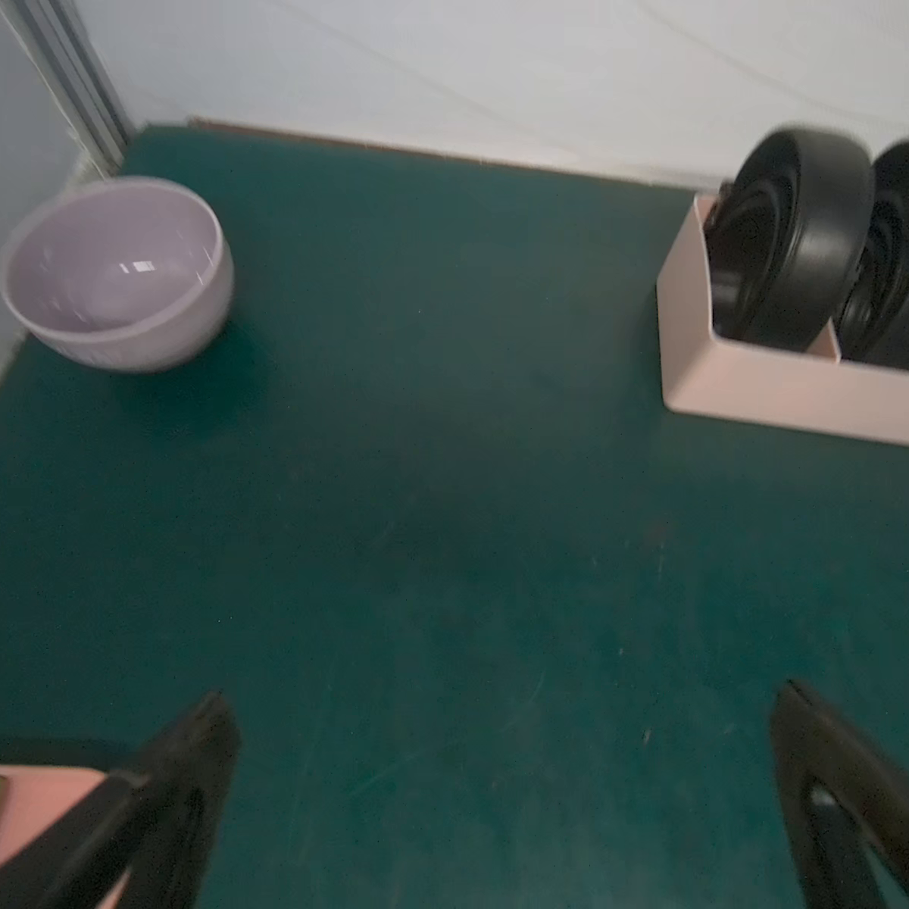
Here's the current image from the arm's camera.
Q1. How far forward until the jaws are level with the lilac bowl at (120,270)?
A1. 28.9 cm

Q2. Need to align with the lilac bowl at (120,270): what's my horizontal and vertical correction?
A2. 24.4 cm left / 3.2 cm up

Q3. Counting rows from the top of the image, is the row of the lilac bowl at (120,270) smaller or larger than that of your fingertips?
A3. smaller

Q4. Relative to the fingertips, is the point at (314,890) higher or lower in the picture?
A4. lower

